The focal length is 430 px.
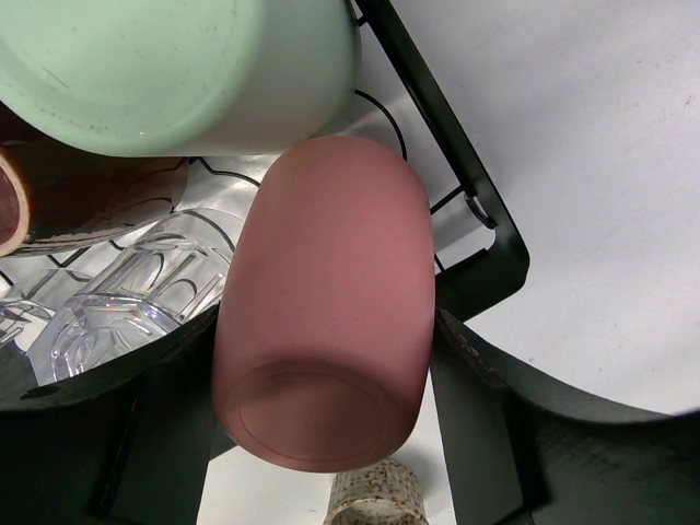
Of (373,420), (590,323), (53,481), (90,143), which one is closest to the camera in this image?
(53,481)

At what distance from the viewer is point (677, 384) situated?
269mm

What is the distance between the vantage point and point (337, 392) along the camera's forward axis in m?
0.101

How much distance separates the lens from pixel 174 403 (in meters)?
0.099

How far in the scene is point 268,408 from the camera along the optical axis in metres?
0.106

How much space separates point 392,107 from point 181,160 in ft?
0.351

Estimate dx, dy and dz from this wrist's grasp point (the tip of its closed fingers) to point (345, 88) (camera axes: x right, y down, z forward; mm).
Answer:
(5, -84, 9)

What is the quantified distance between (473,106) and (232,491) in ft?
1.038

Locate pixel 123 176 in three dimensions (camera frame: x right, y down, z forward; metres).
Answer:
(-0.087, -0.034, 0.163)

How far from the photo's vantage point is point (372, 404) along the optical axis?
0.339 ft

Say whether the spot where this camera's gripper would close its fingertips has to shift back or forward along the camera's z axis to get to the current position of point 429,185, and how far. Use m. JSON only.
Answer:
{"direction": "forward", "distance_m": 0.083}

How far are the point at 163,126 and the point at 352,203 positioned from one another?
0.199ft

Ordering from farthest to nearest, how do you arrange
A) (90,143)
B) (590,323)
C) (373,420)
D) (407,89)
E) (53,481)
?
(590,323)
(407,89)
(373,420)
(90,143)
(53,481)

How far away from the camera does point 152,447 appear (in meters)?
0.088

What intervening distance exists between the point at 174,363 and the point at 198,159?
0.462ft

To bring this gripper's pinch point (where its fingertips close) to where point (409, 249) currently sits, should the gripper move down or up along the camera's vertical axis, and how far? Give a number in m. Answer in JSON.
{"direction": "up", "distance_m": 0.022}

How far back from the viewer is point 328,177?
0.137 meters

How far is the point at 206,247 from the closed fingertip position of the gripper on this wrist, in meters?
0.073

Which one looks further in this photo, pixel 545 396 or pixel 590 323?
pixel 590 323

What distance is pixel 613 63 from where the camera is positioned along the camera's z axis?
0.680ft

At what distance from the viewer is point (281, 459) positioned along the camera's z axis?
0.119 metres

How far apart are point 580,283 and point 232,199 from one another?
204mm

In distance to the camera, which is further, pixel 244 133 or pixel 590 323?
pixel 590 323

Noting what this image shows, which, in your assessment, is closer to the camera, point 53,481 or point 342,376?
point 53,481

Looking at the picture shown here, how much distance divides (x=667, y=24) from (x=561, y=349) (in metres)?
0.179

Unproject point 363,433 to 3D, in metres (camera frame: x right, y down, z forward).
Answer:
(0.004, 0.044, 0.111)

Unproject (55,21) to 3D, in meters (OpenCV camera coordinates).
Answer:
(-0.050, -0.042, 0.073)
